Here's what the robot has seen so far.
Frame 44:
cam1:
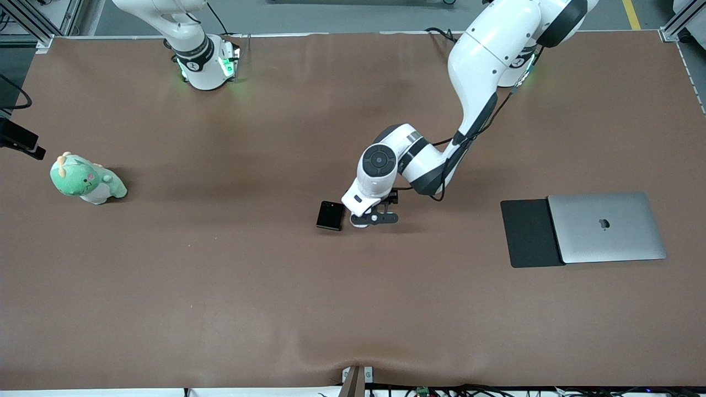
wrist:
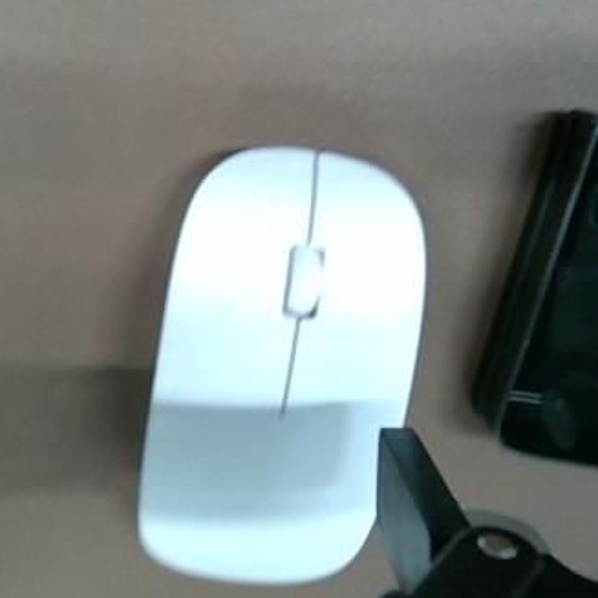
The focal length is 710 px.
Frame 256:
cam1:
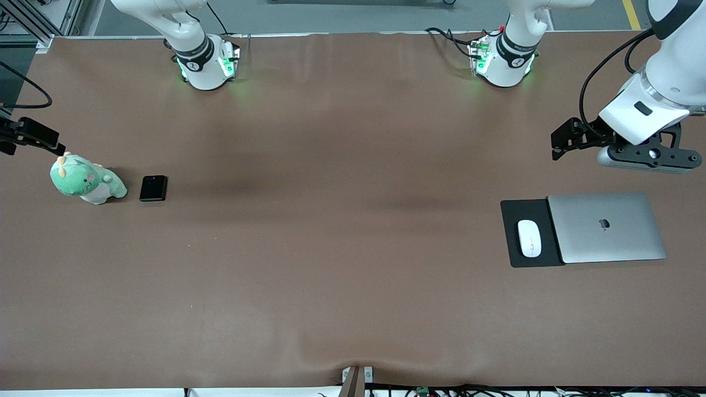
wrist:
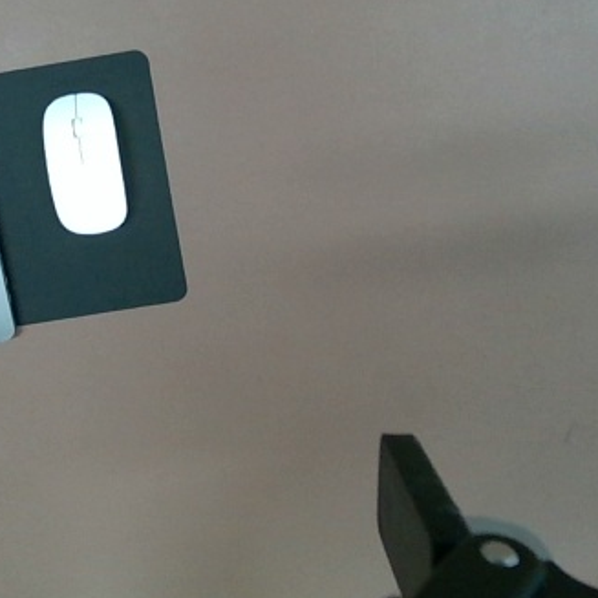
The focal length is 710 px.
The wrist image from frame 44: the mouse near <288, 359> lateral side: right
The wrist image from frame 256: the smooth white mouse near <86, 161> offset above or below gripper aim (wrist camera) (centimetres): up 6
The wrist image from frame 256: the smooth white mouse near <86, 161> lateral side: left
